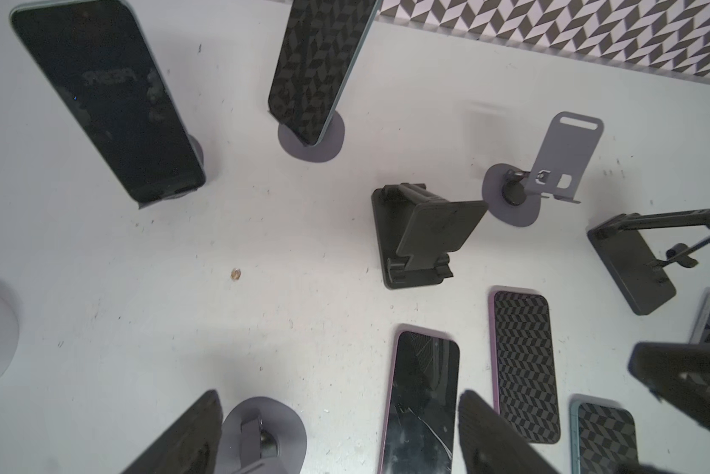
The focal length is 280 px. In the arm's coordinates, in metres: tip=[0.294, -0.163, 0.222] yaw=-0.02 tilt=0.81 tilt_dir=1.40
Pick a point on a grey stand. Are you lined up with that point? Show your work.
Grey stand: at (513, 189)
Spot straight below the gripper: (300, 367)
Offset right in the picture ≈ 0.273 m
Offset up in the picture ≈ 0.204 m
Picture right, in the arm's axes = (cos(yaw), sin(yaw)) = (cos(-0.02), sin(-0.02)) = (1.000, -0.020)
Picture up, in the arm's axes = (-sin(yaw), cos(yaw)) = (0.020, 1.000)
Move = offset right · picture right + offset up · picture up = 0.273 · (1.000, -0.020) + 0.204 · (0.020, 1.000) = (0.277, 0.199) m
Goal = tip + move = (0.294, -0.163) + (0.277, 0.199) = (0.571, 0.036) m
Distance to move = √(0.277² + 0.199²) = 0.341 m
Lined up (within 0.02 m)? 0.341 ≥ 0.02, so no
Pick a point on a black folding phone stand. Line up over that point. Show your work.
Black folding phone stand: at (425, 226)
Spot straight below the gripper: (300, 367)
Offset right in the picture ≈ 0.105 m
Offset up in the picture ≈ 0.115 m
Picture right, in the arm's axes = (cos(yaw), sin(yaw)) = (cos(-0.02), sin(-0.02)) = (1.000, -0.020)
Picture up, in the arm's axes = (-sin(yaw), cos(yaw)) = (0.020, 1.000)
Move = offset right · picture right + offset up · picture up = 0.105 · (1.000, -0.020) + 0.115 · (0.020, 1.000) = (0.107, 0.113) m
Goal = tip + move = (0.294, -0.163) + (0.107, 0.113) = (0.401, -0.050) m
Distance to move = √(0.107² + 0.113²) = 0.156 m
Already lined up (within 0.02 m)? 0.156 ≥ 0.02, so no
